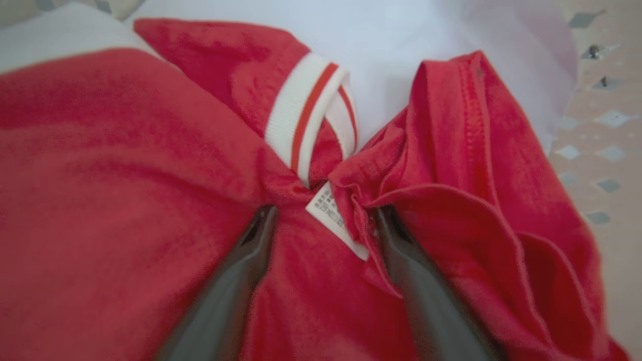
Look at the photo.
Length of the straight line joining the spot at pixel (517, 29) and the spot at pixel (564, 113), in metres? Close to 0.103 metres.
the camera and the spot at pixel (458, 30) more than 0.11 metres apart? yes
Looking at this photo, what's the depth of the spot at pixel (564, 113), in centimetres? Maybe 24.1 centimetres.
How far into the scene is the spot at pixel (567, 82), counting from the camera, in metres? Close to 0.234 metres.
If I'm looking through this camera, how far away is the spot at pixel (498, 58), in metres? Estimated at 0.209 metres.
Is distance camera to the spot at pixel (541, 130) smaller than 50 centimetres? yes
